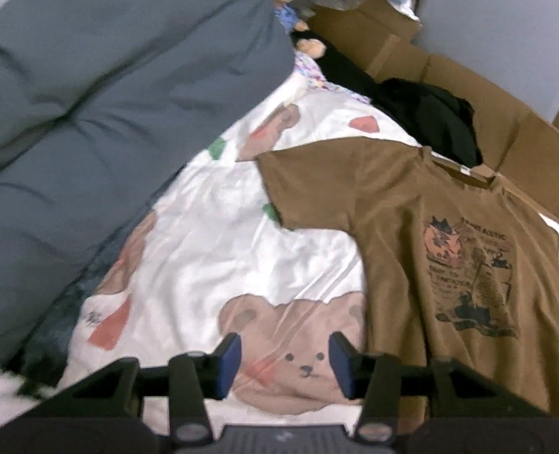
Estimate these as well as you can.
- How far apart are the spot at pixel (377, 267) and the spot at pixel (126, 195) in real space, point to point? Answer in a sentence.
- Between the spot at pixel (377, 267) and the spot at pixel (126, 195), the distance is 39 centimetres.
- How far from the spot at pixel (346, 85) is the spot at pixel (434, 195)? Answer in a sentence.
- The spot at pixel (434, 195) and the spot at pixel (346, 85) sit about 39 centimetres from each other.
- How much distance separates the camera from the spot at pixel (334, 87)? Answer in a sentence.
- From the look of it, the spot at pixel (334, 87) is 76 centimetres from the camera.
